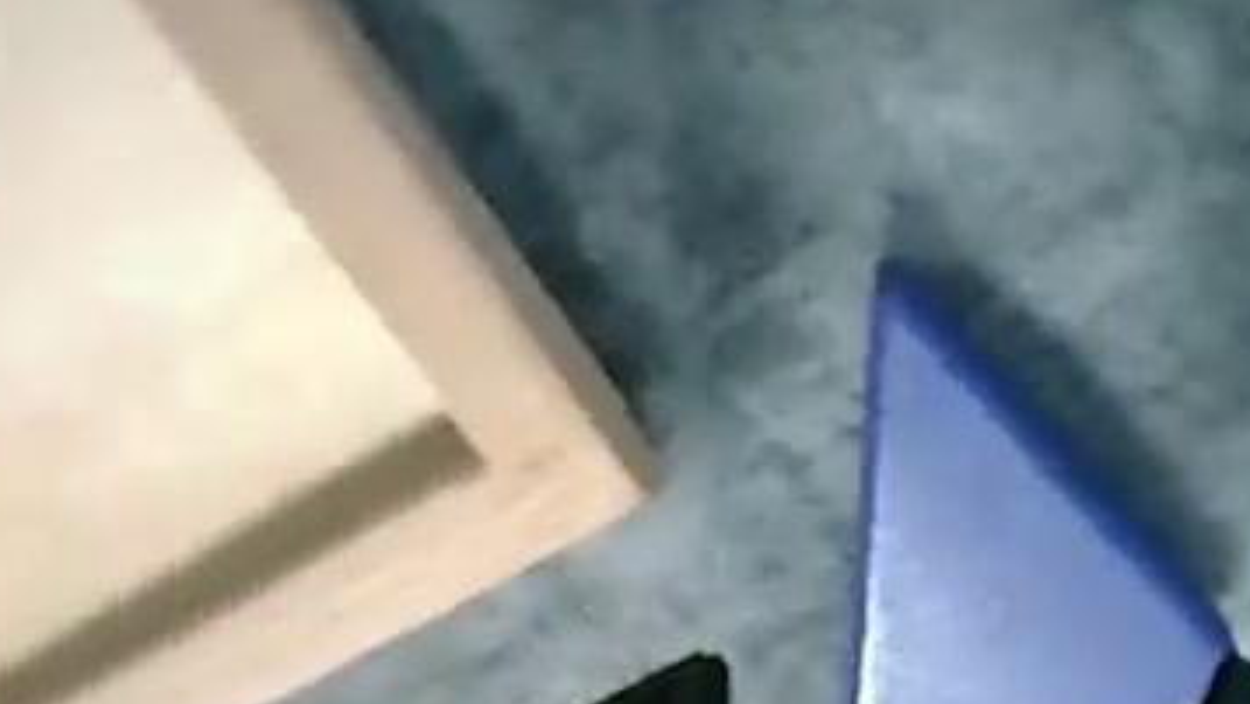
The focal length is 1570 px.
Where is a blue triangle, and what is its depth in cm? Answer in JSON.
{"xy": [989, 607], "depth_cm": 13.9}
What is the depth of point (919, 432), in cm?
13.2
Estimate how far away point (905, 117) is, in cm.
13.0
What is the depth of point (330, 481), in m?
0.142
